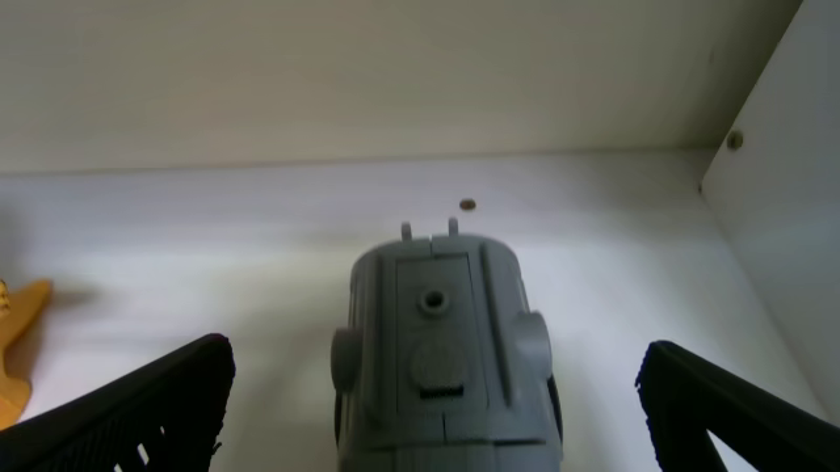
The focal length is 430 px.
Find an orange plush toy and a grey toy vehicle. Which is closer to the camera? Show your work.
Orange plush toy: at (21, 303), depth ≈ 18.4 cm
Grey toy vehicle: at (448, 405), depth ≈ 7.3 cm
Compare the depths: 7.3 < 18.4
Answer: grey toy vehicle
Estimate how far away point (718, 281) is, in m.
0.160
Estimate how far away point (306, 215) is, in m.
0.205
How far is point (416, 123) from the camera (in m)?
0.208
